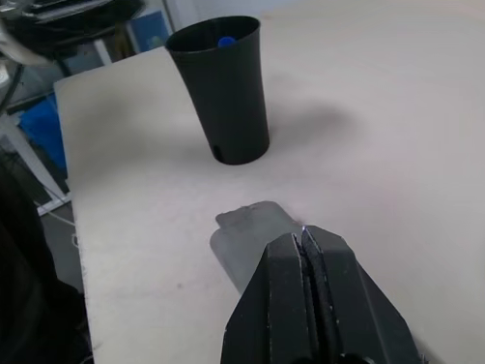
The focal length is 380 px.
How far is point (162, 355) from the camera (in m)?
0.236
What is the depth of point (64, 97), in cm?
62.5
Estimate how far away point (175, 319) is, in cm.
25.3
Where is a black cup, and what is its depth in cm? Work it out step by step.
Location: (234, 88)
Edges: (211, 20), (223, 163)
Size in pixels = sqrt((223 - 211)^2 + (163 - 20)^2) = 144 px
Actual size ≈ 12.8 cm
Depth = focal length * actual size / size in pixels = 380 * 12.8 / 144 = 33.8 cm
